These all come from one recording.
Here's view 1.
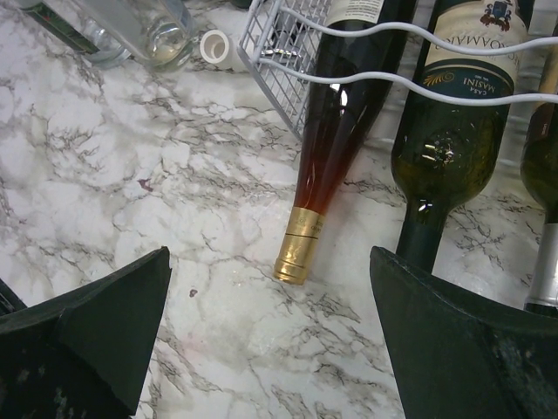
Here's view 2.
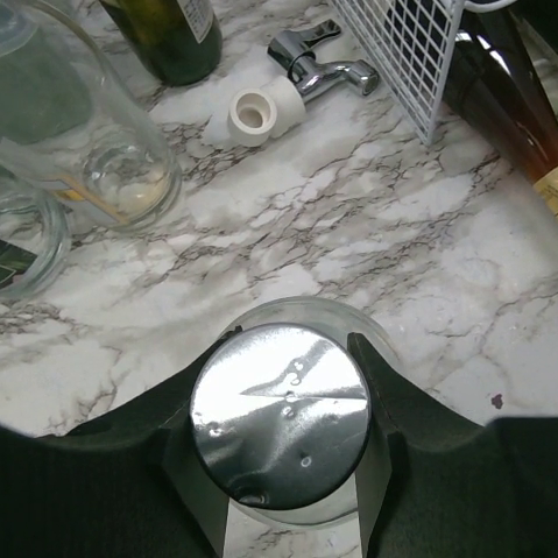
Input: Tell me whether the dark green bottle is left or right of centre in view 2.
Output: left
